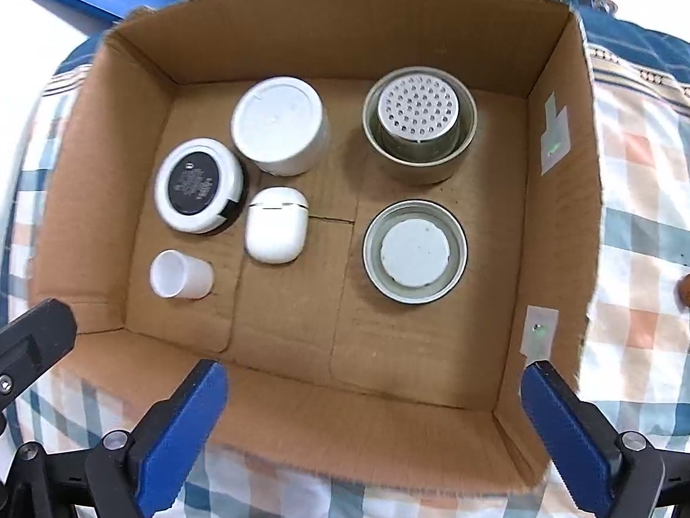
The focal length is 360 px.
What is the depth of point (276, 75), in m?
0.266
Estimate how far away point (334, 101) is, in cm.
26.1
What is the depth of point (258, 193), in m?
0.249
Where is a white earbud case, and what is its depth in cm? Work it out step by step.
Pixel: (276, 224)
Edges: (272, 264), (280, 187)
Apparent span = sqrt((280 - 272)^2 + (264 - 187)^2) = 77 px
Real span ≈ 5.5 cm
Distance from the camera = focal length * real span / apparent span = 360 * 5.5 / 77 = 25.7 cm
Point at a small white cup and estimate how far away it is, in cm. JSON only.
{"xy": [180, 274], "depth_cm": 22.7}
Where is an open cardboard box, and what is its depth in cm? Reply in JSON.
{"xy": [83, 214], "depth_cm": 21.1}
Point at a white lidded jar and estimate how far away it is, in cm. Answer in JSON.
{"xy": [278, 124], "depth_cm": 22.6}
